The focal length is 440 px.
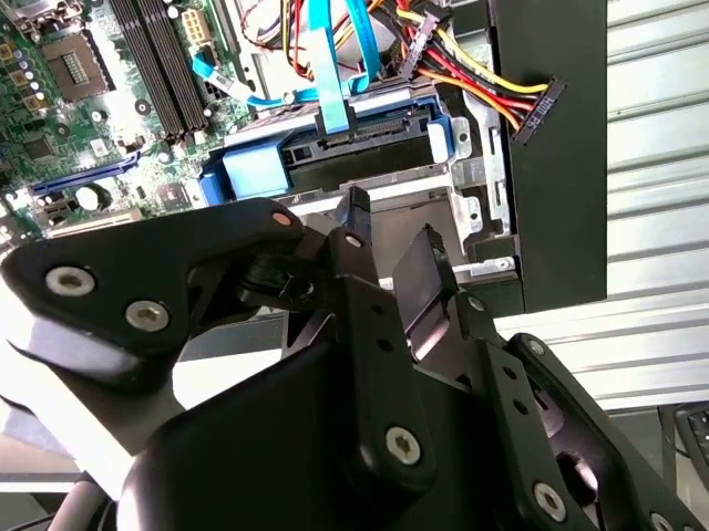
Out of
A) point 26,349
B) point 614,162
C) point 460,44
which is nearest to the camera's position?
point 26,349

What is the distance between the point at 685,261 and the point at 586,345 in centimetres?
11.0

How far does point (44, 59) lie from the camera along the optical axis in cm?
32.0

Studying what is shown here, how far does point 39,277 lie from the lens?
65 millimetres

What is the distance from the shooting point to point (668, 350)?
0.41 meters

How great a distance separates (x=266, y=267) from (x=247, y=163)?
108 millimetres

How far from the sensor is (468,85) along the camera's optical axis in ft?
0.50

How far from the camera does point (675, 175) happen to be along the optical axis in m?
0.33

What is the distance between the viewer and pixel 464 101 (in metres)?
0.17

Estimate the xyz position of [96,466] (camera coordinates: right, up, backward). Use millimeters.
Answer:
(-36, -29, -62)

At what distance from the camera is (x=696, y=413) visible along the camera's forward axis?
52.3cm

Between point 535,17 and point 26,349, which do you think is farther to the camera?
point 535,17

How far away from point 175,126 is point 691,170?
0.39 meters

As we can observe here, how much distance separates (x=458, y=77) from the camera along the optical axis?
15.6 centimetres

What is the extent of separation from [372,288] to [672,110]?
329mm

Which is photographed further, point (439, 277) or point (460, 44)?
point (460, 44)

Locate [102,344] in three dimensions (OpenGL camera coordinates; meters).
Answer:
(-0.036, -0.012, -0.062)

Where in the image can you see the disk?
[355, 137]
